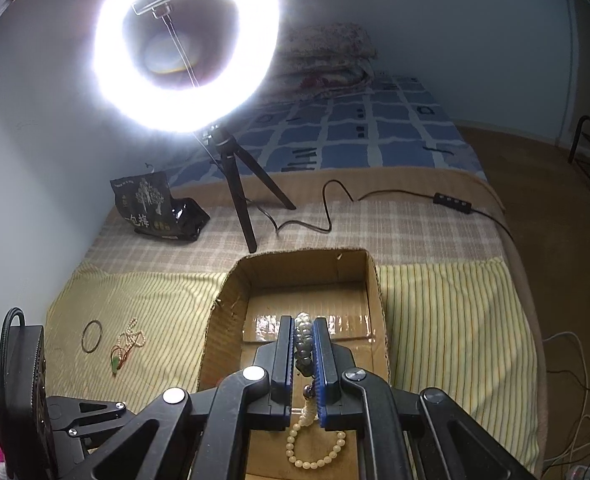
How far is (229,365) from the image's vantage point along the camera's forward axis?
263 millimetres

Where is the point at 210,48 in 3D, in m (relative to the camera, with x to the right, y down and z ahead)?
(-0.100, -0.228, 0.231)

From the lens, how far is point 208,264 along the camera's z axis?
41.5 cm

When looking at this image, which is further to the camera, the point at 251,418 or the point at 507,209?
the point at 507,209

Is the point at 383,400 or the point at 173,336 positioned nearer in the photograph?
the point at 383,400

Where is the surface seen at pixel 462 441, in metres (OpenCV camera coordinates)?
(0.043, 0.050, 0.039)

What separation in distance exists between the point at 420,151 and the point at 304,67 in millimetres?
631

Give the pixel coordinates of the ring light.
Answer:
(186, 44)

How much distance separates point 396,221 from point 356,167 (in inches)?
8.06

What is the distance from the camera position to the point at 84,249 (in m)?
0.57

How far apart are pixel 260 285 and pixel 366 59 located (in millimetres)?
952

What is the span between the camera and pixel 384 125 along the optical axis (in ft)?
2.23

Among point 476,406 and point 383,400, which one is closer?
point 383,400

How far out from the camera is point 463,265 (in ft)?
0.96

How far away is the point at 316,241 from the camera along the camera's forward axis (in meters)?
0.40

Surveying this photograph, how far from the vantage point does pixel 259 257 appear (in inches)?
12.18

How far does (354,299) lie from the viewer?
30.3cm

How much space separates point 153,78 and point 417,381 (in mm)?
499
